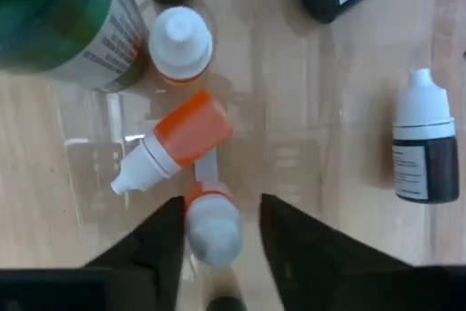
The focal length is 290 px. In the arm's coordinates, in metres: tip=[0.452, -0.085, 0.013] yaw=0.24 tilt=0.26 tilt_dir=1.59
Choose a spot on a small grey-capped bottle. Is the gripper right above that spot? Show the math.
Small grey-capped bottle: at (213, 228)
Where the gripper would land: (219, 202)
Error right in the image ≈ -0.006 m
Error up in the image ≈ -0.001 m
Image right, in the arm's axes = (cos(yaw), sin(yaw)) = (cos(0.24), sin(0.24)) = (0.971, 0.238)
Image up, in the arm's axes = (-sin(yaw), cos(yaw)) = (-0.238, 0.971)
Move = error right * image right + error up * image up = -0.006 * (0.971, 0.238) + (-0.001) * (-0.238, 0.971) = (-0.006, -0.002) m
New position = tip + move = (0.452, -0.085) + (-0.006, -0.002) = (0.446, -0.087) m
Length of the move = sqrt((-0.006)^2 + (-0.002)^2) = 0.006 m
Lined up (within 0.02 m)? 0.006 < 0.02, so yes
